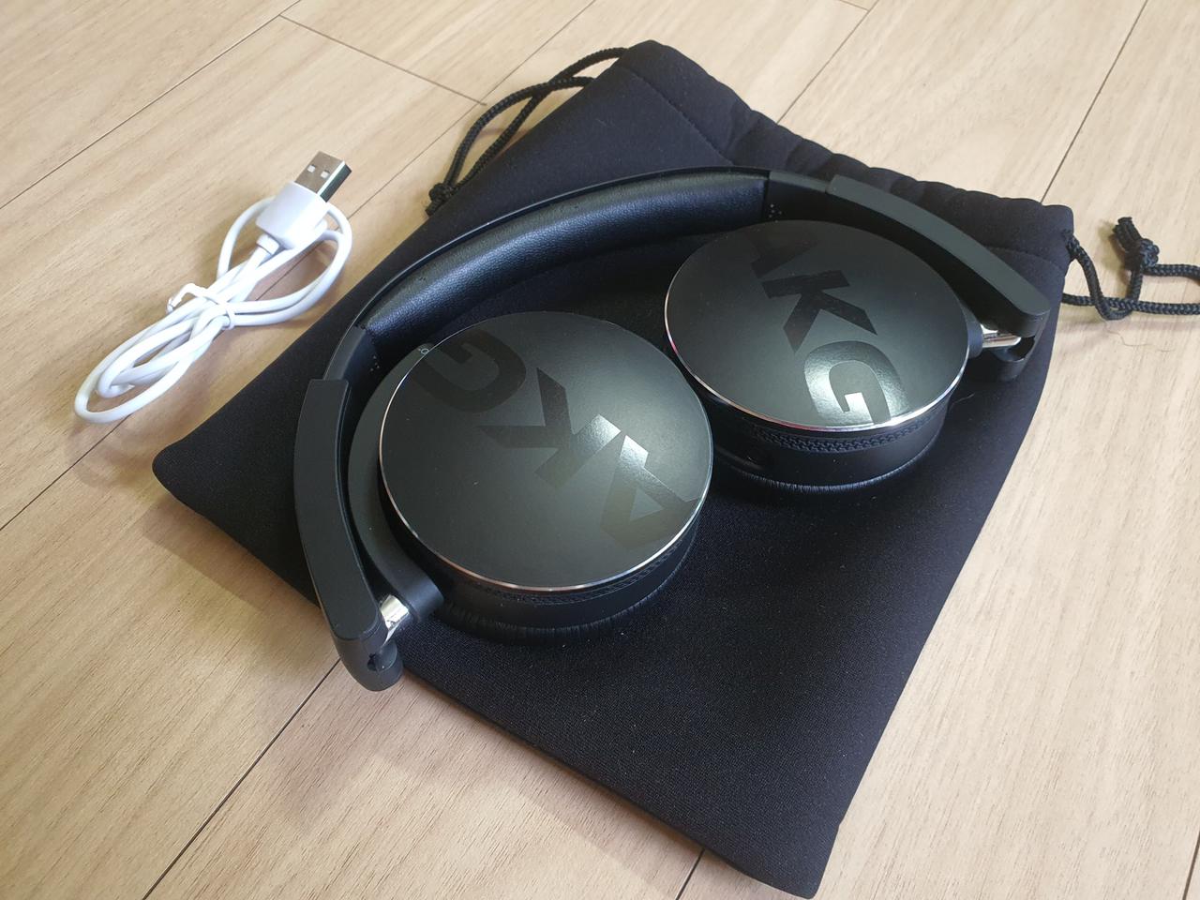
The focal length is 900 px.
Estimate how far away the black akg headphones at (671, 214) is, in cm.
24.7
